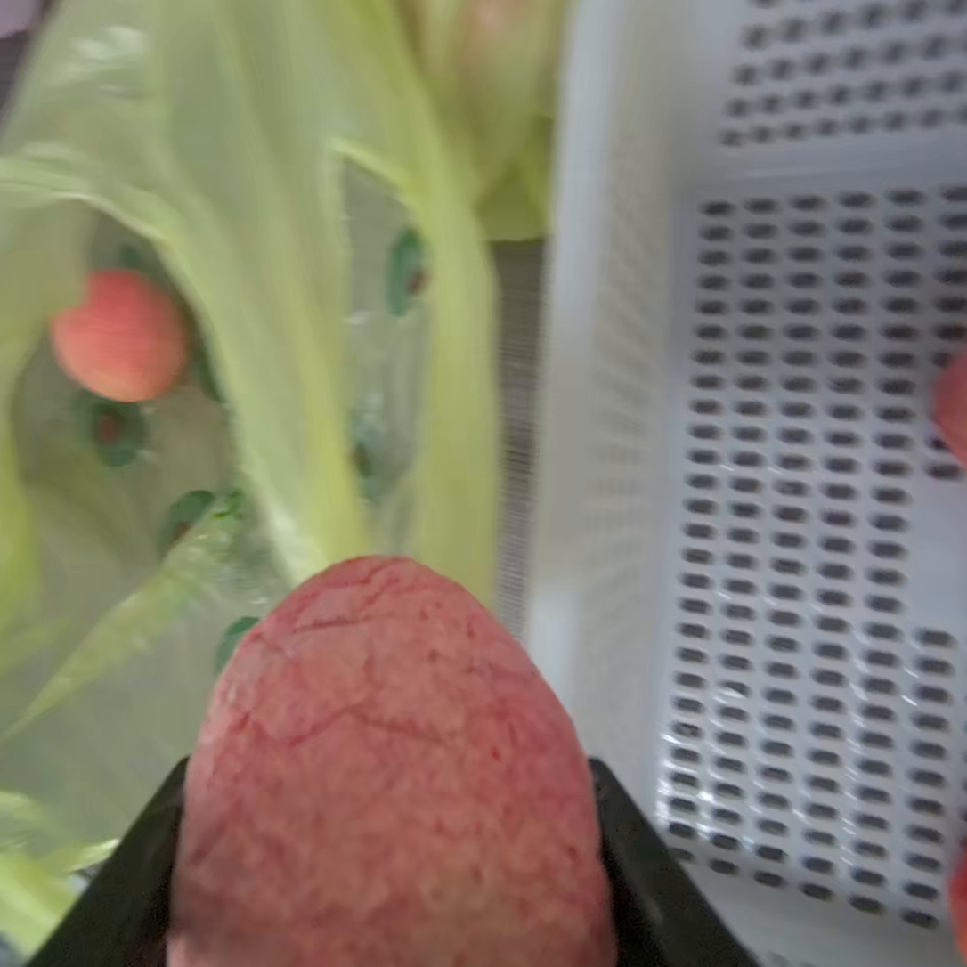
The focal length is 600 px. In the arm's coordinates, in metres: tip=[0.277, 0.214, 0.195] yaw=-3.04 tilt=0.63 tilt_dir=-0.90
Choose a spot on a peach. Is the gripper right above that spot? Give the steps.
Peach: pixel (392, 740)
Going straight down, the gripper lands at: (413, 789)
Offset right in the image ≈ 0.008 m (measured in the arm's xy plane; from this camera angle, the point appears left of the landing spot)
Offset up in the image ≈ 0.018 m
Image right, in the arm's axes = (cos(yaw), sin(yaw)) = (cos(-3.04), sin(-3.04)) = (-0.995, -0.101)
Image up, in the arm's axes = (-sin(yaw), cos(yaw)) = (0.101, -0.995)
Move = offset right × image right + offset up × image up = 0.008 × (-0.995, -0.101) + 0.018 × (0.101, -0.995) = (-0.006, -0.019) m
New position = tip + move = (0.277, 0.214) + (-0.006, -0.019) = (0.271, 0.195) m
Length of the move = √((-0.006)² + (-0.019)²) = 0.01992 m
Lined up (within 0.02 m)? 0.01992 < 0.02, so yes
